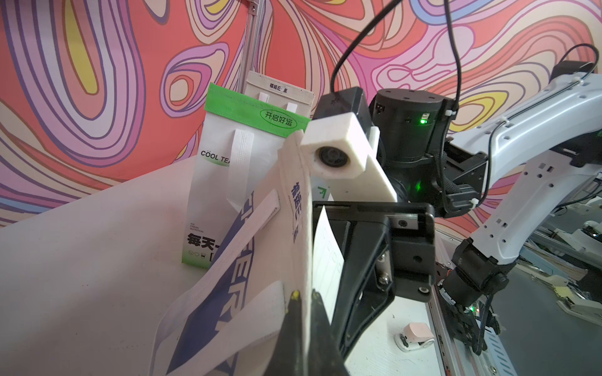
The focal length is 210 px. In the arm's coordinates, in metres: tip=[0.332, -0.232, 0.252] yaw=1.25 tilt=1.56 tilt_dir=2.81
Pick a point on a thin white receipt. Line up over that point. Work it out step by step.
Thin white receipt: pixel (326, 257)
Where the gripper would land: (302, 303)
Gap right in the picture ≈ 0.013 m
Gap up in the picture ≈ 0.025 m
Picture right, in the arm's axes = (cos(yaw), sin(yaw)) = (cos(1.25), sin(1.25)) = (0.315, 0.949)
Picture up, in the arm's axes = (-sin(yaw), cos(yaw)) = (-0.949, 0.315)
Move = gap right * picture right + gap up * picture up = 0.013 * (0.315, 0.949) + 0.025 * (-0.949, 0.315) = (-0.020, 0.020) m
Goal = tip + move = (0.332, -0.232) + (-0.020, 0.020) = (0.312, -0.212) m
Distance to move = sqrt((-0.020)^2 + 0.020^2) = 0.028 m
Lined up already (within 0.02 m)? 0.028 >= 0.02, so no
